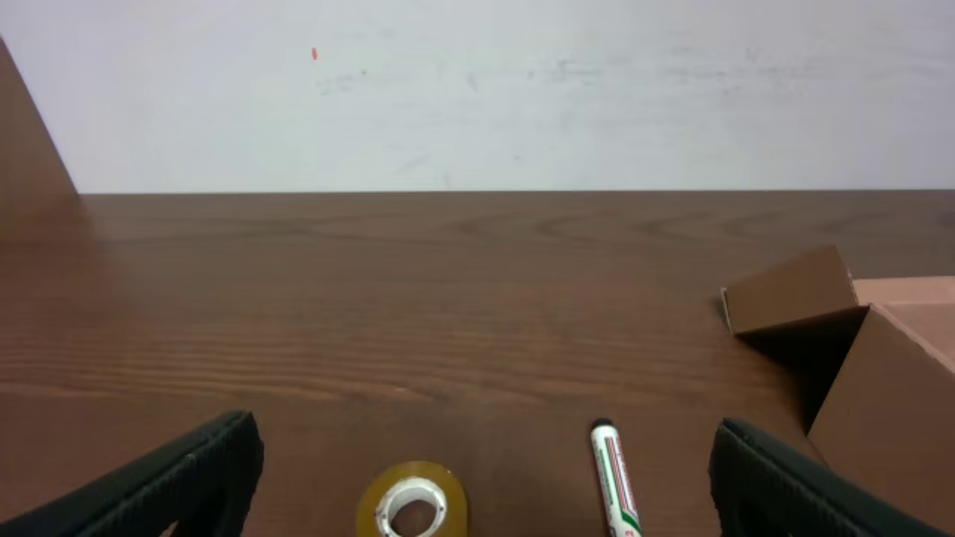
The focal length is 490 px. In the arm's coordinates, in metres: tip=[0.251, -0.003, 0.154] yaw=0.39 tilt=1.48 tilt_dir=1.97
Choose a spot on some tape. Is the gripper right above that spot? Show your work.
Tape: at (420, 479)
Spot straight below the gripper: below the picture
Gap right in the picture ≈ -0.034 m
Gap up in the picture ≈ 0.094 m
Picture right, in the arm's axes = (cos(yaw), sin(yaw)) = (cos(0.39), sin(0.39)) = (0.925, 0.380)
Picture up, in the arm's axes = (-sin(yaw), cos(yaw)) = (-0.380, 0.925)
Move = gap right * picture right + gap up * picture up = -0.034 * (0.925, 0.380) + 0.094 * (-0.380, 0.925) = (-0.067, 0.074) m
Goal = tip + move = (0.251, -0.003) + (-0.067, 0.074) = (0.184, 0.071) m
Length of the move = sqrt((-0.067)^2 + 0.074^2) = 0.100 m
Lined up (within 0.02 m)? 0.100 >= 0.02, so no
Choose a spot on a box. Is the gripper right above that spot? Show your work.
Box: at (884, 424)
Spot straight below the gripper: below the picture
Gap right in the picture ≈ 0.187 m
Gap up in the picture ≈ 0.091 m
Picture right, in the arm's axes = (cos(yaw), sin(yaw)) = (cos(0.39), sin(0.39)) = (0.925, 0.380)
Picture up, in the arm's axes = (-sin(yaw), cos(yaw)) = (-0.380, 0.925)
Move = gap right * picture right + gap up * picture up = 0.187 * (0.925, 0.380) + 0.091 * (-0.380, 0.925) = (0.138, 0.155) m
Goal = tip + move = (0.251, -0.003) + (0.138, 0.155) = (0.389, 0.152) m
Length of the move = sqrt(0.138^2 + 0.155^2) = 0.208 m
Lined up (within 0.02 m)? 0.208 >= 0.02, so no
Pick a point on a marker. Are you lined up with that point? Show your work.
Marker: at (605, 437)
Spot straight below the gripper: below the picture
Gap right in the picture ≈ 0.068 m
Gap up in the picture ≈ 0.121 m
Picture right, in the arm's axes = (cos(yaw), sin(yaw)) = (cos(0.39), sin(0.39)) = (0.925, 0.380)
Picture up, in the arm's axes = (-sin(yaw), cos(yaw)) = (-0.380, 0.925)
Move = gap right * picture right + gap up * picture up = 0.068 * (0.925, 0.380) + 0.121 * (-0.380, 0.925) = (0.017, 0.138) m
Goal = tip + move = (0.251, -0.003) + (0.017, 0.138) = (0.268, 0.135) m
Length of the move = sqrt(0.017^2 + 0.138^2) = 0.139 m
Lined up (within 0.02 m)? 0.139 >= 0.02, so no
